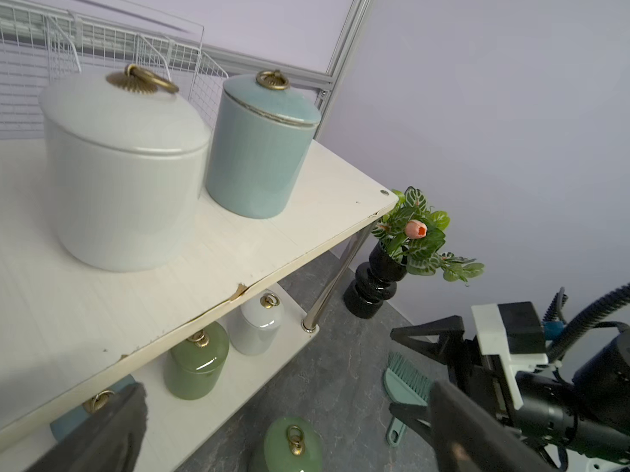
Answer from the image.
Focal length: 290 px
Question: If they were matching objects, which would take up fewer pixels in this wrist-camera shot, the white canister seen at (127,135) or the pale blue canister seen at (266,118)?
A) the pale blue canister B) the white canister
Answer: A

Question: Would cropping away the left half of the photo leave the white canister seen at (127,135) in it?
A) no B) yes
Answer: A

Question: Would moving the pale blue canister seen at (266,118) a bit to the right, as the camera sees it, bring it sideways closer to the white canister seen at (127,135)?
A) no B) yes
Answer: A

